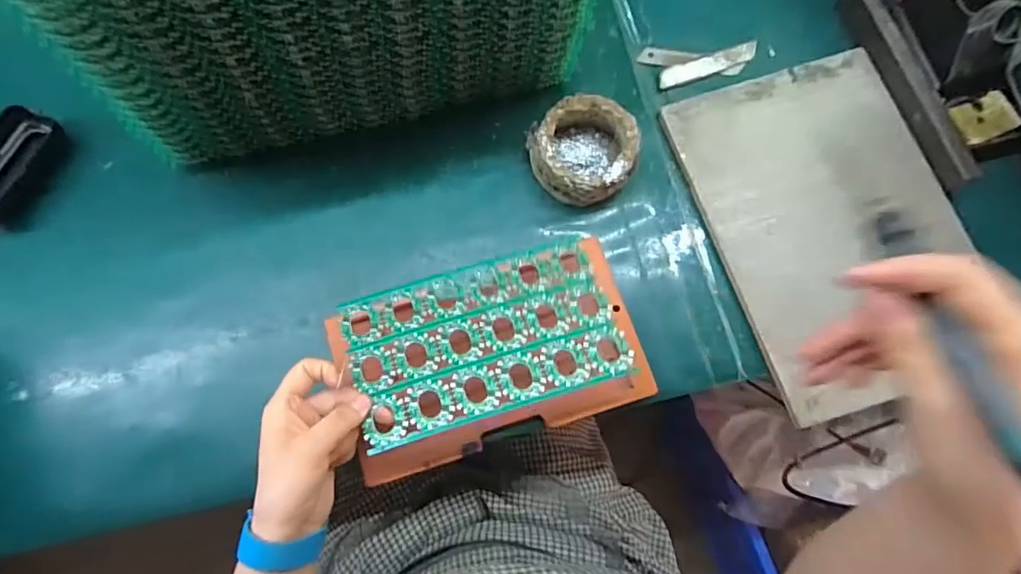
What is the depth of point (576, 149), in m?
0.443
